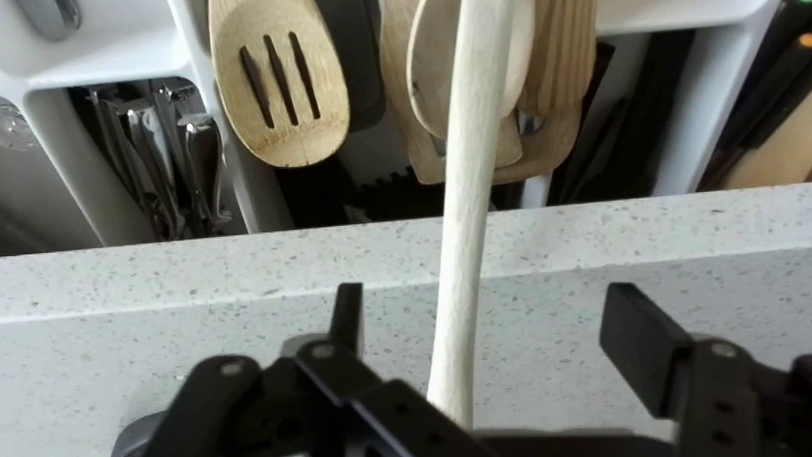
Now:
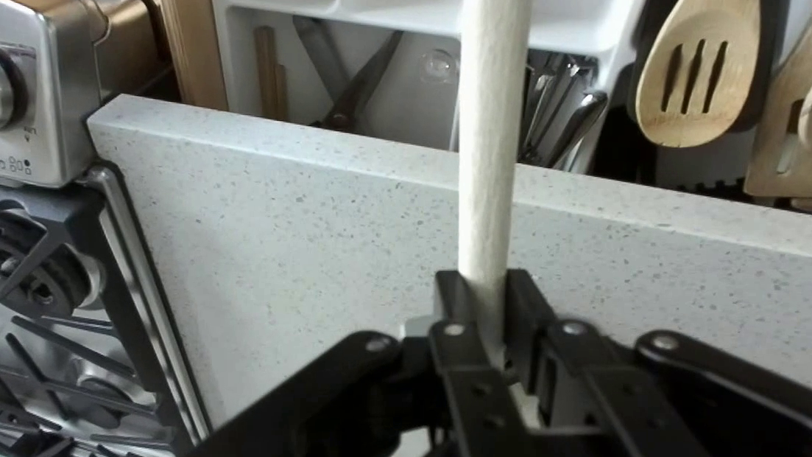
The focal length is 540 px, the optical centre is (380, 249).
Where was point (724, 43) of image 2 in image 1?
[291, 34]
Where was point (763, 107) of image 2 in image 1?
[382, 92]
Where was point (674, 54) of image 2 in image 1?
[243, 59]
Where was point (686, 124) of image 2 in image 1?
[303, 136]
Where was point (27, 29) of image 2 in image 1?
out of view
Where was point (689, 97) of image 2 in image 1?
[291, 104]
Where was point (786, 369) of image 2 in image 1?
[501, 379]
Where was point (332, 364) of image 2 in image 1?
on the gripper
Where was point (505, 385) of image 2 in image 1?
on the gripper
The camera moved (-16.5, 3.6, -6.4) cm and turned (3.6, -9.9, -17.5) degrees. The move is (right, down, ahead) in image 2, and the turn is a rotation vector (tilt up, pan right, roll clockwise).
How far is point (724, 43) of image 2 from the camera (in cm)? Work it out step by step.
Match in image 1: (291, 34)
Lens distortion: small
Corrected for the turn = (291, 34) rotated by (-3.6, 9.9, 17.5) degrees = (446, 70)
Disparity in x = 446 − 724 = -278 px
Pixels from centre = 446 − 380 = 66 px
Depth = (focal length × move right − pixels from centre × move ahead) ÷ disparity = (540 × (-16.5) − 66 × (-6.4)) ÷ (-278) = (-8910 − (-422.4)) ÷ (-278) = -8487.6 ÷ (-278) = 30.5 cm
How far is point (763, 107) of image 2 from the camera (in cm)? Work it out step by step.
Match in image 1: (382, 92)
Lens distortion: small
Corrected for the turn = (382, 92) rotated by (-3.6, 9.9, 17.5) degrees = (517, 147)
Disparity in x = 517 − 763 = -246 px
Pixels from centre = 517 − 380 = 137 px
Depth = (focal length × move right − pixels from centre × move ahead) ÷ disparity = (540 × (-16.5) − 137 × (-6.4)) ÷ (-246) = (-8910 − (-876.8)) ÷ (-246) = -8033.2 ÷ (-246) = 32.7 cm
